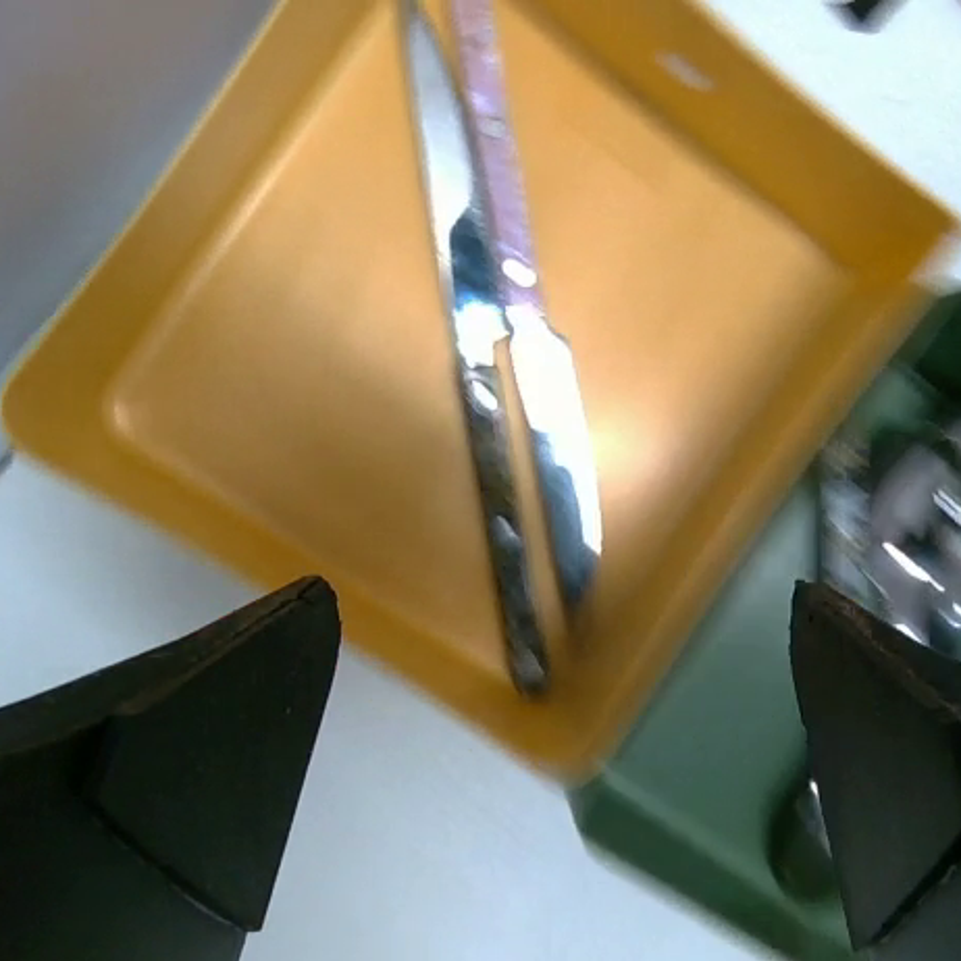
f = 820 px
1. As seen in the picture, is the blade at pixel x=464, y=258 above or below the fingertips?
above
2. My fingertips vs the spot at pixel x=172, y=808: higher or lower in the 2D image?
higher
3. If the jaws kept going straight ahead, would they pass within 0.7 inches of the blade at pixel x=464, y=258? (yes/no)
no
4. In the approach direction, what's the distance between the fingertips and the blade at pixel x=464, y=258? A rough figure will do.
approximately 0.15 meters
